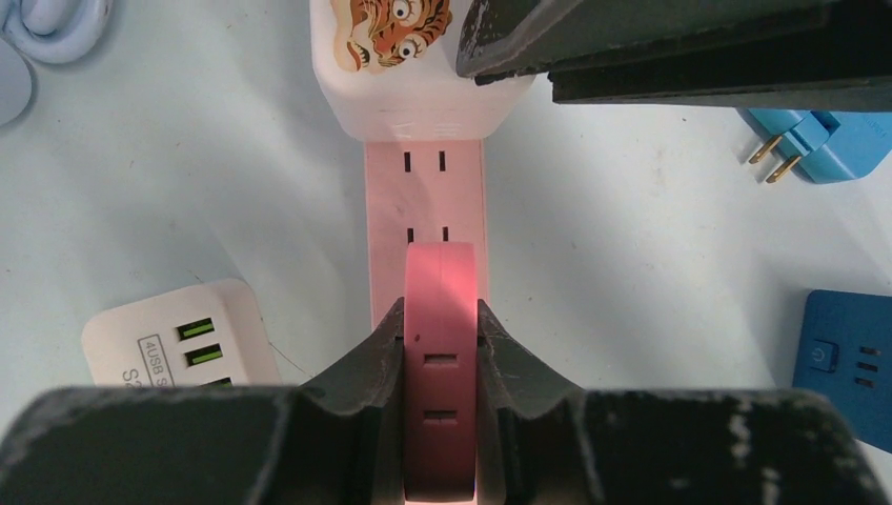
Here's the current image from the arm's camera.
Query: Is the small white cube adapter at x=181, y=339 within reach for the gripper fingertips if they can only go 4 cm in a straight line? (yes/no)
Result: no
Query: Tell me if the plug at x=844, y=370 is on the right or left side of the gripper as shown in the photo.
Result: right
